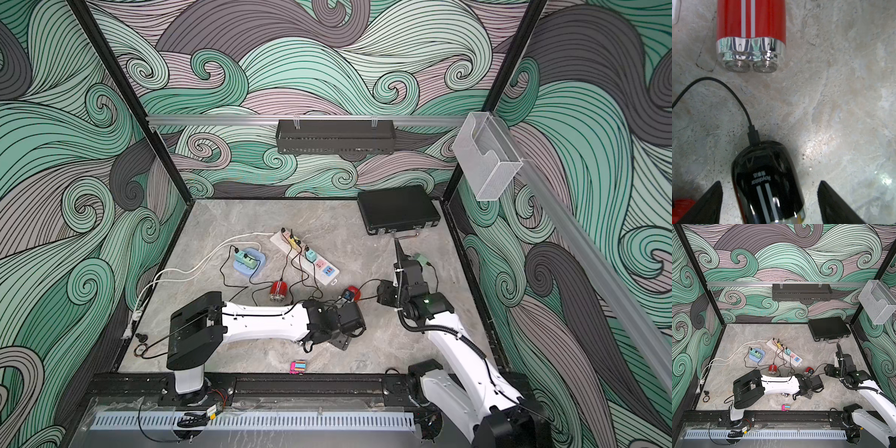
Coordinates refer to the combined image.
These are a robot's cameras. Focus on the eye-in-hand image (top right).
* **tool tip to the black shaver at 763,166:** 1.4 cm
